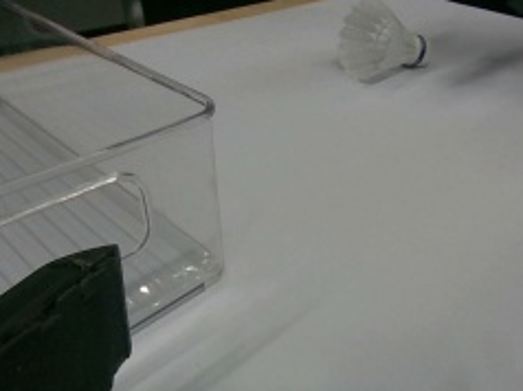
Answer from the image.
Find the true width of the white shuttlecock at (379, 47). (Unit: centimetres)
5.9cm
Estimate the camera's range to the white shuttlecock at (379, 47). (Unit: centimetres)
39.0cm
